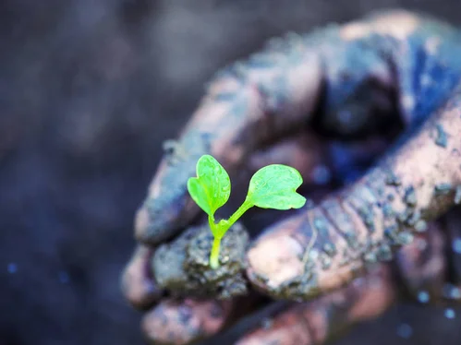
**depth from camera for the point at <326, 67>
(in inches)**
13.4 in.

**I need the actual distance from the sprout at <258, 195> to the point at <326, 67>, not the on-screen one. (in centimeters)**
10.2 cm.

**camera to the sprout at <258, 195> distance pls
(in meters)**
0.257 m.

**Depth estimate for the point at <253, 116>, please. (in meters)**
0.313 m.

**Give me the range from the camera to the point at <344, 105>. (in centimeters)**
34.4 cm.

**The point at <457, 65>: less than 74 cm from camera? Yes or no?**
Yes.

